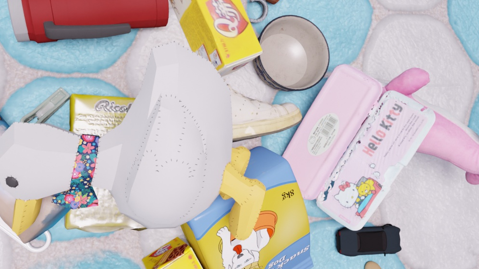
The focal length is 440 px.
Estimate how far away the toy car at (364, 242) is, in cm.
68.7
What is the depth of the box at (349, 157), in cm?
62.1
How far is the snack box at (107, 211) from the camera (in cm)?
60.0
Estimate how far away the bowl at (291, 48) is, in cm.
68.1
